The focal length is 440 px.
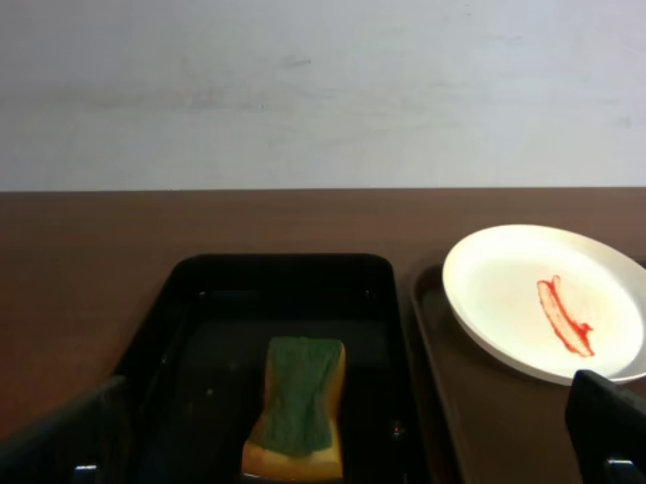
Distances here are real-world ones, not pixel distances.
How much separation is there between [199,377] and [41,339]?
0.481 ft

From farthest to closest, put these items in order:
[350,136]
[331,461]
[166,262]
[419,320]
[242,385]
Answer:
[350,136] → [166,262] → [419,320] → [242,385] → [331,461]

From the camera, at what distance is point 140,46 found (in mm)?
543

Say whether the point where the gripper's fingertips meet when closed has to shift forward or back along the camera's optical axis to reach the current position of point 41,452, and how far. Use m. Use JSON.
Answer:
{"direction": "back", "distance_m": 0.024}

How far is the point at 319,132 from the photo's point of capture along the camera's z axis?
0.59 metres

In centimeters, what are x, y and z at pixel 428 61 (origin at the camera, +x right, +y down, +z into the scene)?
(13.3, -22.8, 54.0)

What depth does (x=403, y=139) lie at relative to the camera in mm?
590

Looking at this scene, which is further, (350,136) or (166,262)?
(350,136)

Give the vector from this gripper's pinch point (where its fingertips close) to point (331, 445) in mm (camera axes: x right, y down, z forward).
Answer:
(-1, 80, 148)

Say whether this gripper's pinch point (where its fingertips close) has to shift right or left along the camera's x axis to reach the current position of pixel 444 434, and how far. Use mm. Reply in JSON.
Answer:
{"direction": "right", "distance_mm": 71}

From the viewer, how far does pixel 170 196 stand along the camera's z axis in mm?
602

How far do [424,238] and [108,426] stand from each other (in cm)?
43.5

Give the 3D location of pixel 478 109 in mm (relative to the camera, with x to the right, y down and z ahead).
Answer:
(207, -177, 567)

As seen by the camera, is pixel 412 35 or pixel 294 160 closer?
pixel 412 35

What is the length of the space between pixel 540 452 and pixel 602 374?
0.09 metres

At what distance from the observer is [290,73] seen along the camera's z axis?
553 mm

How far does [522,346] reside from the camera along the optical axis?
327mm

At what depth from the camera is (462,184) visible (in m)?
0.62

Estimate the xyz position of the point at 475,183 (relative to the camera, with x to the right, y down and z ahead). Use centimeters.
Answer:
(22.2, -8.5, 61.9)

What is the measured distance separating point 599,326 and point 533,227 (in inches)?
4.61

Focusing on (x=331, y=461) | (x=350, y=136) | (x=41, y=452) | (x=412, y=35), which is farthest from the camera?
(x=350, y=136)

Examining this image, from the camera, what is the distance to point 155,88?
0.57 metres

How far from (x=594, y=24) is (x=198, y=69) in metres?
0.49

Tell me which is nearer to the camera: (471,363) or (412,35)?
(471,363)

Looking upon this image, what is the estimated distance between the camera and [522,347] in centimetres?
32.6

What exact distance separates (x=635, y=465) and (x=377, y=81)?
0.54 m

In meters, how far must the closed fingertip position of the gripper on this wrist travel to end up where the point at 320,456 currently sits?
0.17
